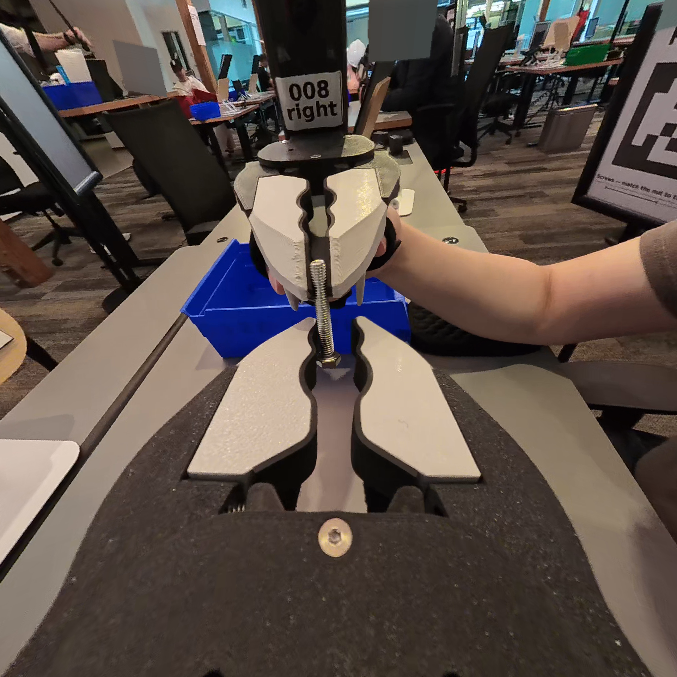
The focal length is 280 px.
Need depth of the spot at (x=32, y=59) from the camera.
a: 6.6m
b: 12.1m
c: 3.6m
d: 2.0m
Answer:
d
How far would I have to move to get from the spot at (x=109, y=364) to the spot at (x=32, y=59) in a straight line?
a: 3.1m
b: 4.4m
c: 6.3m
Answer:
a
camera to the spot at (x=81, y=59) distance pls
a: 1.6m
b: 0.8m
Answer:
a
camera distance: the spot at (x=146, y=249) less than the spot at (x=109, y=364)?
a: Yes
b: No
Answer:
b
